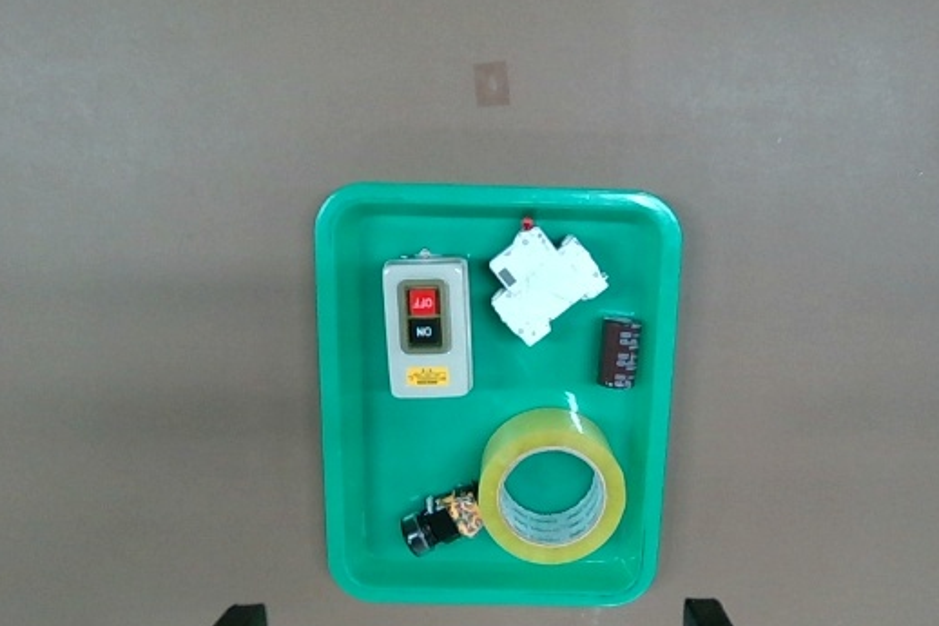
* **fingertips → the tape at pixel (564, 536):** 0.392 m.
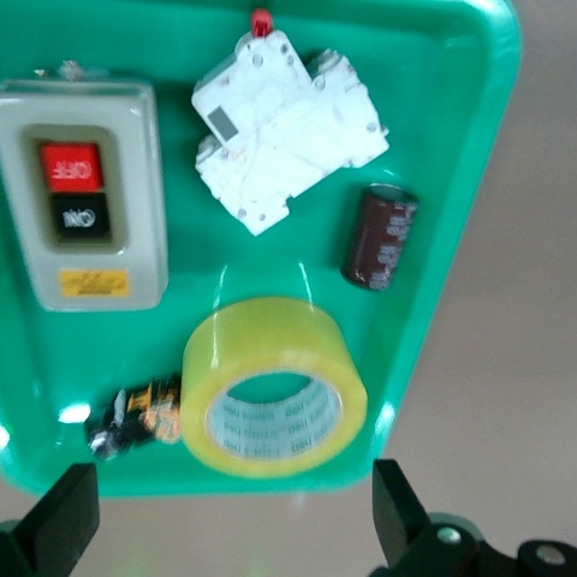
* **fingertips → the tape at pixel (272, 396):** 0.171 m.
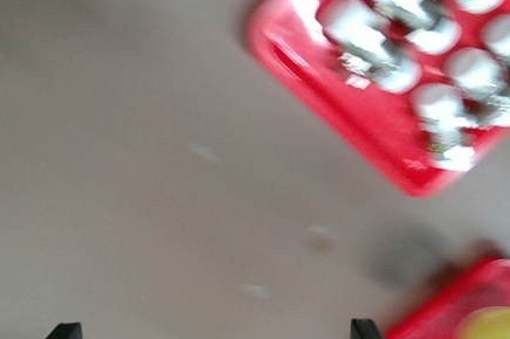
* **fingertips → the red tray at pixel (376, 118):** 0.410 m.
